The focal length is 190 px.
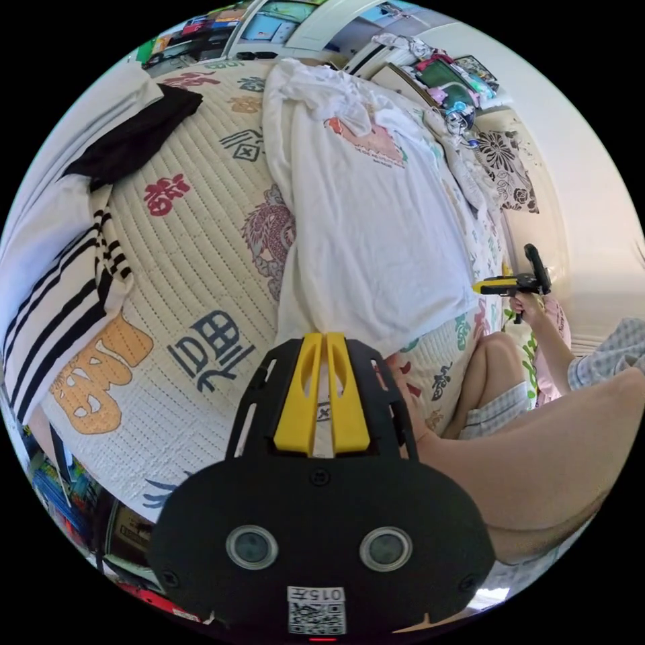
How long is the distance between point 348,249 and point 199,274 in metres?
0.195

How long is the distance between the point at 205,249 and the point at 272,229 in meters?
0.082

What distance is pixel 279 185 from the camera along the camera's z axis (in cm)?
20.1

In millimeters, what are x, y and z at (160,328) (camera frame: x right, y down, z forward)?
(-175, -1, 155)

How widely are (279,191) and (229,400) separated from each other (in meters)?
0.265

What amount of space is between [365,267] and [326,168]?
17.0cm

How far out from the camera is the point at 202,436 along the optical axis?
17.6 cm

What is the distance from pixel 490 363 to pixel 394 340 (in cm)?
47.2

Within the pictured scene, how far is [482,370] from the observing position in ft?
1.620

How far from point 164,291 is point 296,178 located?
221 mm

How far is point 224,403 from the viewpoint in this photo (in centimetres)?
18.7

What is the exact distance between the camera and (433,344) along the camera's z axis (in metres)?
0.392

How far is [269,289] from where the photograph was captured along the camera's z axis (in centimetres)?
21.0

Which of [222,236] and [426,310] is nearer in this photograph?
[222,236]

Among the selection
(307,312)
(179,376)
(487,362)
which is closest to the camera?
(179,376)

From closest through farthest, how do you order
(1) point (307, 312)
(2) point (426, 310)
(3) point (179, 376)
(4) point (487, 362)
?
(3) point (179, 376), (1) point (307, 312), (2) point (426, 310), (4) point (487, 362)

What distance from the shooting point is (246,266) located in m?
0.196

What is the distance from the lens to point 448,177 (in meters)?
0.501

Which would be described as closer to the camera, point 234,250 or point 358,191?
point 234,250

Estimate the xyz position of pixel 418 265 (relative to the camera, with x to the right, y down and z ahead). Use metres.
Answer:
(0.189, -0.130, 0.346)

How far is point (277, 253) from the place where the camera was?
0.210m

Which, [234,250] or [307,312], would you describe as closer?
[234,250]

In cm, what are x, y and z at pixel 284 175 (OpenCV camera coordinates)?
(-5.6, -20.9, 20.2)
